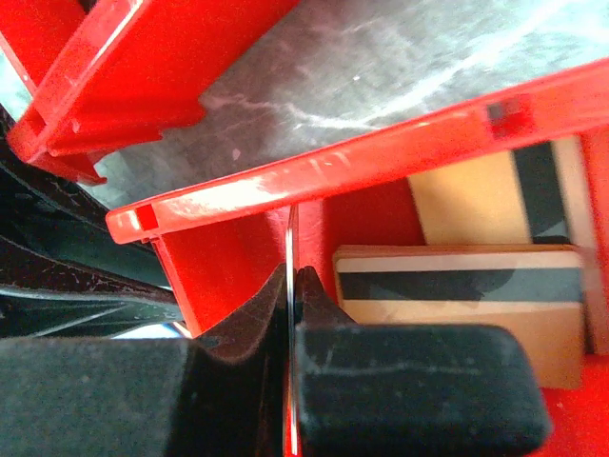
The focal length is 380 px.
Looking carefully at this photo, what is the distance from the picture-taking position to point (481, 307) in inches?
5.44

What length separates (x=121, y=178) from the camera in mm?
209

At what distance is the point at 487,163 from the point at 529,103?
0.241 feet

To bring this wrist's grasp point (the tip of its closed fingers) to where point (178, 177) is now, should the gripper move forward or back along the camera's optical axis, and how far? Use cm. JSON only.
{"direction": "forward", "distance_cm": 4.4}

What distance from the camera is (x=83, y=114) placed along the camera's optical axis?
0.373 feet

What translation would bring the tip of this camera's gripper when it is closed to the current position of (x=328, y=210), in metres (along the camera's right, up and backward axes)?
(0.011, 0.023, -0.016)

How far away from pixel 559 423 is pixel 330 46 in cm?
16.3

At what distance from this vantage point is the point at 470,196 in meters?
0.135

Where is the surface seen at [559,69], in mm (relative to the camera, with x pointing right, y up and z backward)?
(81, 51, -122)

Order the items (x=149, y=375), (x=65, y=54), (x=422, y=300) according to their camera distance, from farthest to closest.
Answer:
1. (x=422, y=300)
2. (x=65, y=54)
3. (x=149, y=375)

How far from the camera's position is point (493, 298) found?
0.136 meters

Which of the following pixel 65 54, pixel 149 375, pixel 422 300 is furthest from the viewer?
pixel 422 300

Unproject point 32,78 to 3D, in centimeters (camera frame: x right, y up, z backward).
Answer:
(-11.9, 6.3, -15.9)

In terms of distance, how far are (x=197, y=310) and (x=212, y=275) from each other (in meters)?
0.017

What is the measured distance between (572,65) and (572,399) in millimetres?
117

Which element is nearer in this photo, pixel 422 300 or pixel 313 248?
pixel 422 300

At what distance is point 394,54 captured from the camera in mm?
139

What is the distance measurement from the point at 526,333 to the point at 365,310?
0.060m

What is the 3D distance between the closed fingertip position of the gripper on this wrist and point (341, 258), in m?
0.017

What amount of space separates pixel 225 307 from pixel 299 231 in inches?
1.94

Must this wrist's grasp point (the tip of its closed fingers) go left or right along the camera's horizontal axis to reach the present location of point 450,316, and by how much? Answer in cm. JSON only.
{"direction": "right", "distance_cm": 5.7}

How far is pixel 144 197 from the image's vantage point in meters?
0.207

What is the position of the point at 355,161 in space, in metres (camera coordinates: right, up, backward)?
(0.009, 0.013, -0.077)

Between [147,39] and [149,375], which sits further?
[147,39]

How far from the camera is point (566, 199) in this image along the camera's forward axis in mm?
124

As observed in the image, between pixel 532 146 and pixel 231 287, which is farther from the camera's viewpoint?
pixel 231 287

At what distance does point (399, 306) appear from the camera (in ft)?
0.497
